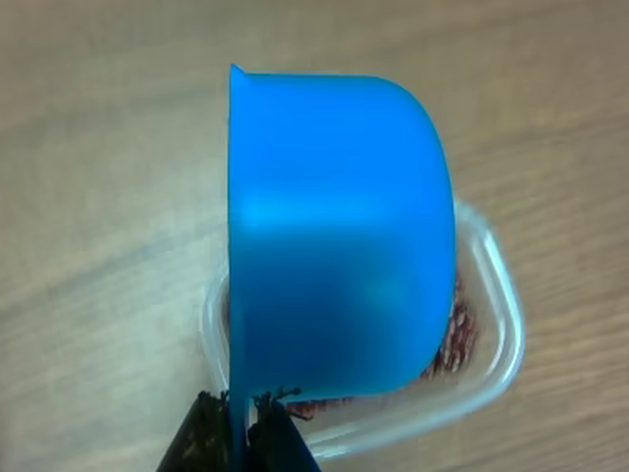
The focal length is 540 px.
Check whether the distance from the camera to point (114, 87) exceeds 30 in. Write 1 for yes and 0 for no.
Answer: 0
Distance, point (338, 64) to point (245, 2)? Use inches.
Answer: ~3.0 in
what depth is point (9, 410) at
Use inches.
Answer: ~12.3 in
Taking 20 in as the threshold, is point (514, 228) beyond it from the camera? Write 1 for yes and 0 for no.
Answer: 0
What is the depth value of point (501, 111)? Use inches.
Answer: ~15.1 in
